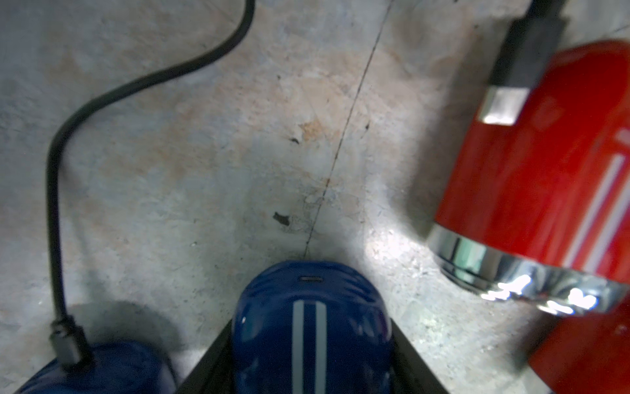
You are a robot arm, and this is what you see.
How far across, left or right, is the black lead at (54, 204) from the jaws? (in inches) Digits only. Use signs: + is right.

-3.7

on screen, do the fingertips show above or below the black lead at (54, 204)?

below

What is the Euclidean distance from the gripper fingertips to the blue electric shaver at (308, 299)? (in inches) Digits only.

1.5

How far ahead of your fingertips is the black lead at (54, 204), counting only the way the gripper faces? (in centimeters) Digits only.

0.9

